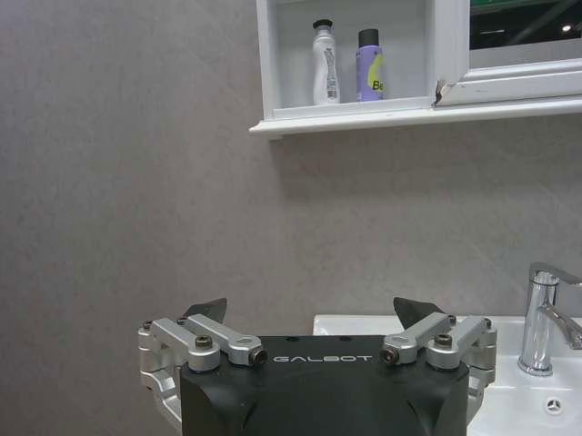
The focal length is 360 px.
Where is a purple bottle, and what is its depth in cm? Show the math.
Pixel: (368, 56)
Opposite edges: (369, 29), (371, 100)
Size in the image = √((371 − 369)² + (100 − 29)²) = 71 px
Actual size ≈ 11.7 cm
Depth = focal length × actual size / size in the image = 360 × 11.7 / 71 = 59.3 cm
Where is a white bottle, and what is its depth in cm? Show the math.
Pixel: (326, 85)
Opposite edges: (326, 19), (326, 104)
Size in the image = 104 − 19 = 85 px
Actual size ≈ 14.4 cm
Depth = focal length × actual size / size in the image = 360 × 14.4 / 85 = 61.0 cm
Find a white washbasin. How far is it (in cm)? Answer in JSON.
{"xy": [524, 404], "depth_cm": 56.9}
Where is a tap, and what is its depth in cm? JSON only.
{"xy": [542, 313], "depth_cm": 57.5}
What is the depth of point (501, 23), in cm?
57.5
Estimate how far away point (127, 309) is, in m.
0.826
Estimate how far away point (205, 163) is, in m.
0.732
